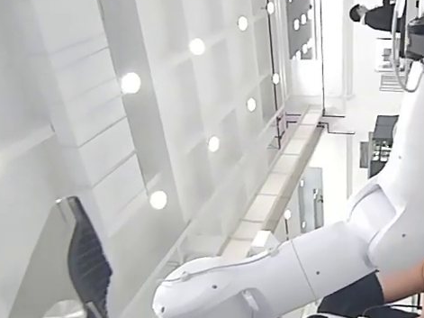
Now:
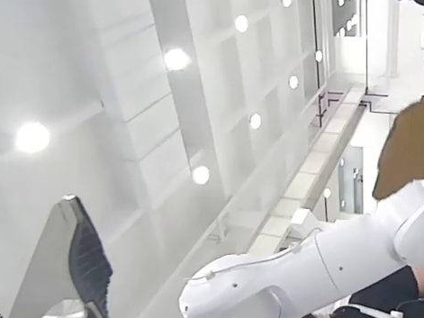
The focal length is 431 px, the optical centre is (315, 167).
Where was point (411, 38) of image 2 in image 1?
[365, 60]
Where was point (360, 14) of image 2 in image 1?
[315, 38]
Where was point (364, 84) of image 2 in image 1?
[321, 105]
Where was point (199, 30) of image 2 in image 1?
[154, 53]
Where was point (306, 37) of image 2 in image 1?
[263, 60]
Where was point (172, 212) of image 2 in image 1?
[128, 238]
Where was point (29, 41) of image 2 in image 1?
out of view
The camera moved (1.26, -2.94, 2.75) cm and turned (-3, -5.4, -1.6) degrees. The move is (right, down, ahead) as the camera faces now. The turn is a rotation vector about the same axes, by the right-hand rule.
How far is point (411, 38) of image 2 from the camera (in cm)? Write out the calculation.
Match in image 1: (365, 60)
Lens distortion: small
Corrected for the turn = (365, 60) rotated by (3, 5.4, 1.6) degrees = (411, 36)
Disparity in y = 36 - 38 = -2 px, too small to triangulate
Estimated depth ≈ 649.9 cm
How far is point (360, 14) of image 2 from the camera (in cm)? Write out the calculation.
Match in image 1: (315, 38)
Lens distortion: small
Corrected for the turn = (315, 38) rotated by (3, 5.4, 1.6) degrees = (360, 13)
Disparity in y = 13 - 14 = -1 px, too small to triangulate
Estimated depth ≈ 693.5 cm
